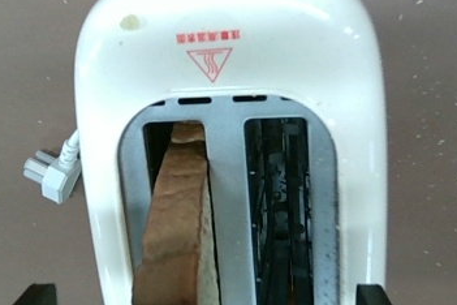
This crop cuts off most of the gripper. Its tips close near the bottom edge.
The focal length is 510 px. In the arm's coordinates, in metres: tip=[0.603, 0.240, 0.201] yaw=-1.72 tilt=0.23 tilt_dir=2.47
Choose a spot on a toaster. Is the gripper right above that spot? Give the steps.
Toaster: at (233, 176)
Spot straight below the gripper: (208, 294)
Gap right in the image ≈ 0.002 m
Gap up in the image ≈ 0.015 m
Image right, in the arm's axes = (cos(yaw), sin(yaw)) = (cos(-1.72), sin(-1.72)) = (-0.149, -0.989)
Image up, in the arm's axes = (-sin(yaw), cos(yaw)) = (0.989, -0.149)
Move = gap right × image right + gap up × image up = 0.002 × (-0.149, -0.989) + 0.015 × (0.989, -0.149) = (0.015, -0.004) m
Target = tip + move = (0.603, 0.240) + (0.015, -0.004) = (0.618, 0.236) m
Length of the move = √(0.015² + (-0.004)²) = 0.016 m
Lined up (within 0.02 m)? 0.016 < 0.02, so yes
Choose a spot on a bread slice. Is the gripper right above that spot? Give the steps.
Bread slice: at (179, 274)
Spot straight below the gripper: (208, 294)
Gap right in the image ≈ -0.009 m
Gap up in the image ≈ 0.007 m
Image right, in the arm's axes = (cos(yaw), sin(yaw)) = (cos(-1.72), sin(-1.72)) = (-0.149, -0.989)
Image up, in the arm's axes = (-sin(yaw), cos(yaw)) = (0.989, -0.149)
Move = gap right × image right + gap up × image up = -0.009 × (-0.149, -0.989) + 0.007 × (0.989, -0.149) = (0.008, 0.008) m
Target = tip + move = (0.603, 0.240) + (0.008, 0.008) = (0.611, 0.248) m
Length of the move = √(0.008² + 0.008²) = 0.011 m
Lined up (within 0.02 m)? 0.011 < 0.02, so yes
